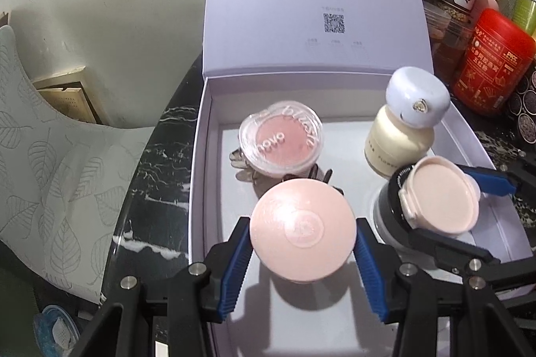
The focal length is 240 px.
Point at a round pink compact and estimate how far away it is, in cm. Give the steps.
Location: (302, 232)
Endpoints: (254, 251), (351, 209)
Apparent size = √((351 − 254)² + (251 − 209)²) = 106 px
True size ≈ 4.9 cm
Distance from the camera = focal length × true size ÷ apparent size = 240 × 4.9 ÷ 106 = 11.1 cm
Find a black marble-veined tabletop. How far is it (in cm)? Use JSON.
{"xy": [162, 181], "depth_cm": 18.2}
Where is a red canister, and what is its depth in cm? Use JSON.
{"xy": [495, 63], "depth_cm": 23.3}
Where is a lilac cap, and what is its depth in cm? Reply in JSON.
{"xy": [406, 122], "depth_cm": 16.5}
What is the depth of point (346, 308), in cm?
13.8
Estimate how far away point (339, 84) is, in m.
0.21
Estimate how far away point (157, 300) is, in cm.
6.1
